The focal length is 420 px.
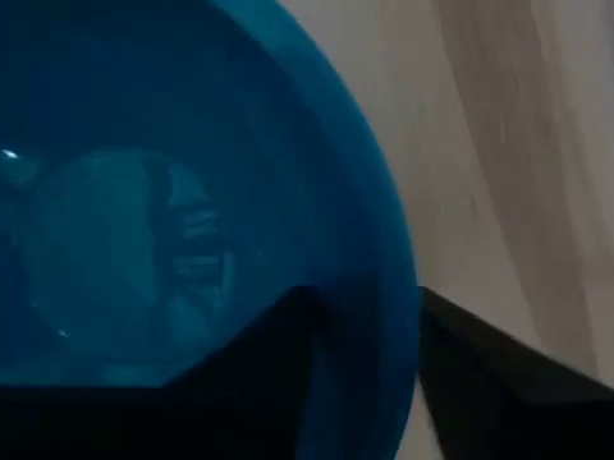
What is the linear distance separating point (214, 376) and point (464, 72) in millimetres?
113

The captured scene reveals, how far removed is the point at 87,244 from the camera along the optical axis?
138mm

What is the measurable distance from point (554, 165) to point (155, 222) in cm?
12.9

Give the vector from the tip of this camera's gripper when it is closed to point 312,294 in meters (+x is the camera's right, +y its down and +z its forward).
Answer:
(-0.012, -0.002, 0.001)

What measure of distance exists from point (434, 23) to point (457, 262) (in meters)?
0.075

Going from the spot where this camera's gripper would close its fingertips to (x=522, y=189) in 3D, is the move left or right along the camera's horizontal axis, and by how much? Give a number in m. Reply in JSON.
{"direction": "right", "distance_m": 0.056}

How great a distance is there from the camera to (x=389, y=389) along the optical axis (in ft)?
0.299

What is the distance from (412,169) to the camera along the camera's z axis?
13.1cm

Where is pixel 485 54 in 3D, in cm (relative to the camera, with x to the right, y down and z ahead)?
(5.4, -5.3, 12.4)

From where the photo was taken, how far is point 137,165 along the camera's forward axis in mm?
131

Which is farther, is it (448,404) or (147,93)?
(147,93)

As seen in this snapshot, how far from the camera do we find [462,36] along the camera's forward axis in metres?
0.124

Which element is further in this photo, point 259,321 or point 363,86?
point 363,86

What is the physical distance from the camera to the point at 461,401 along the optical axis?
0.241 feet

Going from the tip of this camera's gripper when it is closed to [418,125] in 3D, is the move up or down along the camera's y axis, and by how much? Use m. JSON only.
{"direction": "up", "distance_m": 0.052}

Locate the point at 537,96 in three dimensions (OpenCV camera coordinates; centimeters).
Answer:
(7.1, -4.1, 12.6)

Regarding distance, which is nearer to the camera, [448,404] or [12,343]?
[448,404]

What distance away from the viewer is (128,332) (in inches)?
5.65

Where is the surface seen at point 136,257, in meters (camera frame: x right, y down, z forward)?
(-0.056, 0.009, 0.138)

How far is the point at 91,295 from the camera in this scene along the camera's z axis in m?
0.141

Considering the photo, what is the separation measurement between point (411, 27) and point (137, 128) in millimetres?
88

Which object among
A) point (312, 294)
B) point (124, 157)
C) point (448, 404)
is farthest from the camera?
point (124, 157)

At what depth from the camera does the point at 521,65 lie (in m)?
0.124

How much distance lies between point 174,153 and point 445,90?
0.282 ft

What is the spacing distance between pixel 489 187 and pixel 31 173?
0.145 m

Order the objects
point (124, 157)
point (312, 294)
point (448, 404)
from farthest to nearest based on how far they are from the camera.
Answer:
point (124, 157)
point (312, 294)
point (448, 404)

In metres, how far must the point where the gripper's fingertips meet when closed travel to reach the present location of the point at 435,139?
0.058
